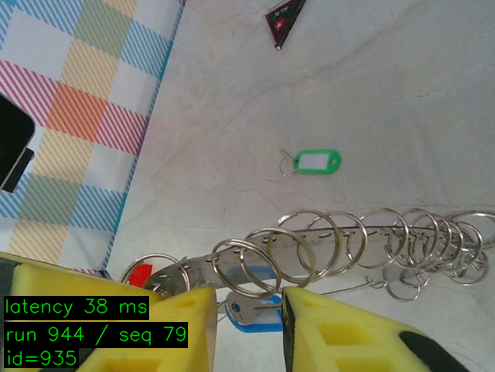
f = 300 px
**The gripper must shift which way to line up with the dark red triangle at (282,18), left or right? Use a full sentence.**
The lateral correction needed for the dark red triangle at (282,18) is to the right.

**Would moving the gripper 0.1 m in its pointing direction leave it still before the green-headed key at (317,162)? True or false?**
true

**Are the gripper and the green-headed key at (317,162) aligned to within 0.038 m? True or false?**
false

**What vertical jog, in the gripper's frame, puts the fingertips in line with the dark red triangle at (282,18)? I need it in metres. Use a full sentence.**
In the end effector frame, the vertical misalignment between the approach axis and the dark red triangle at (282,18) is 0.092 m up.

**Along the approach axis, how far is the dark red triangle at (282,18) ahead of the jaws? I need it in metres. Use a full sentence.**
Looking down the gripper's axis, the fingertips are behind the dark red triangle at (282,18) by 0.331 m.

